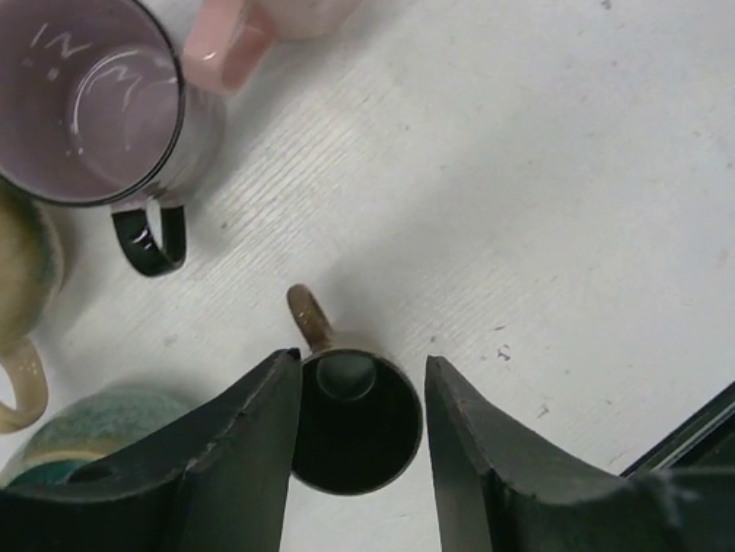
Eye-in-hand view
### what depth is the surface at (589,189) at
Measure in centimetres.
32.1 cm

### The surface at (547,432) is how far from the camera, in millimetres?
338 mm

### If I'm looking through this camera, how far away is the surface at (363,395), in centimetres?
32.0 cm

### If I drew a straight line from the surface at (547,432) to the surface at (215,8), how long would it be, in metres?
0.281 m

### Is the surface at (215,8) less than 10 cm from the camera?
Nope

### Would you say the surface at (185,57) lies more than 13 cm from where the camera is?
Yep

